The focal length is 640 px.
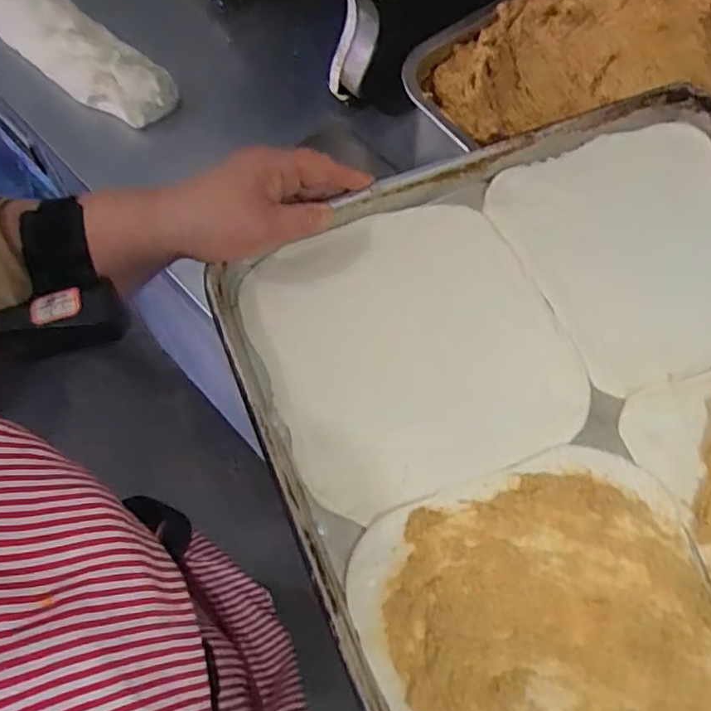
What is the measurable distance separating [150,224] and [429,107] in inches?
12.21

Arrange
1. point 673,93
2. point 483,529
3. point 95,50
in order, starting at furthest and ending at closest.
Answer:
point 95,50, point 673,93, point 483,529

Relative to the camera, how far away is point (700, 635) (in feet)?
1.15

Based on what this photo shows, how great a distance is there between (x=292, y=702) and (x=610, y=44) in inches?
23.85

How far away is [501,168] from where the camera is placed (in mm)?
465

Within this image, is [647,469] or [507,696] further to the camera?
[647,469]

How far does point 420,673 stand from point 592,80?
532mm

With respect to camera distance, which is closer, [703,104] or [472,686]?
[472,686]

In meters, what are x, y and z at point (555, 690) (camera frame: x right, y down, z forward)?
(0.105, 0.177, 0.340)

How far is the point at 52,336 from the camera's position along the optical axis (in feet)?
1.19

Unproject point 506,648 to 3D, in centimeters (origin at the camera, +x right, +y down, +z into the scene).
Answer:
(8.1, 15.8, 34.7)

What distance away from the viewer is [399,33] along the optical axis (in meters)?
0.66

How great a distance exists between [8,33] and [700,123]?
0.73 metres

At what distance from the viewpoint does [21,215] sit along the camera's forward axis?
372 millimetres

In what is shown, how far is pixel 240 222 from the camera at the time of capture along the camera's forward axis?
373 millimetres

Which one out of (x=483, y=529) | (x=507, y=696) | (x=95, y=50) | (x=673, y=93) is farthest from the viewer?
(x=95, y=50)

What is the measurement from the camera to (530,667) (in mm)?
343

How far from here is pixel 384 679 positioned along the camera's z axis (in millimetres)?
337

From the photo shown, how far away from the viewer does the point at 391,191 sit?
1.437ft

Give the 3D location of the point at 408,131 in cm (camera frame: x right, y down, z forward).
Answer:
(6.2, -26.4, 76.0)

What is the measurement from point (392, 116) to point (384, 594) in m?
0.57

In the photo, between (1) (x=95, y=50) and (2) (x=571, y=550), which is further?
(1) (x=95, y=50)

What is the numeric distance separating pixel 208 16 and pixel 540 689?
813 mm
